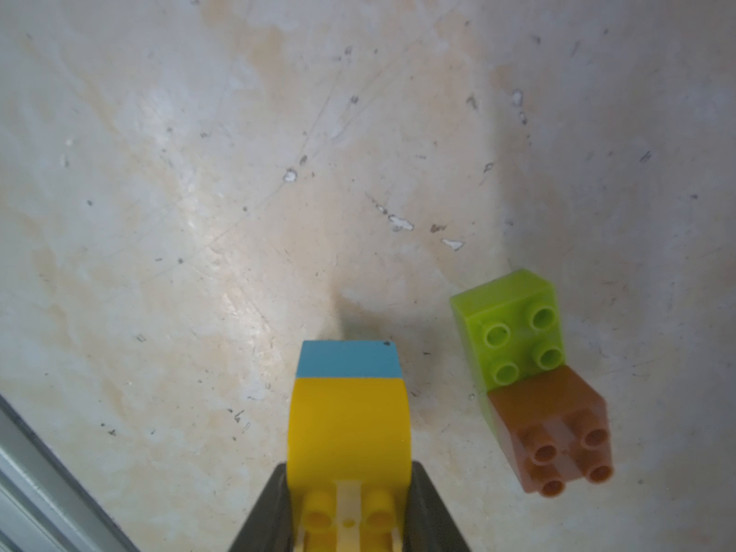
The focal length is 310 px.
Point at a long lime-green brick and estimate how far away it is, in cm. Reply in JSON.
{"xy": [513, 325], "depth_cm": 11.2}
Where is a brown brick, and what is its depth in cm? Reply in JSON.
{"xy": [551, 430], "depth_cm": 10.6}
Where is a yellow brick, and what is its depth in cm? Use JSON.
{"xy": [348, 420], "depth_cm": 8.3}
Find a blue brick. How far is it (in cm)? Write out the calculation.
Location: (348, 361)
Opposite edges: (299, 359), (398, 359)
Span in pixels = 398 - 299 = 99 px
Physical span ≈ 3.2 cm
Distance from the camera = focal length · physical span / span in pixels = 310 · 3.2 / 99 = 10.0 cm
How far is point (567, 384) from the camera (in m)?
0.110
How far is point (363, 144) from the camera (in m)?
0.107
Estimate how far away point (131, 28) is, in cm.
9.5
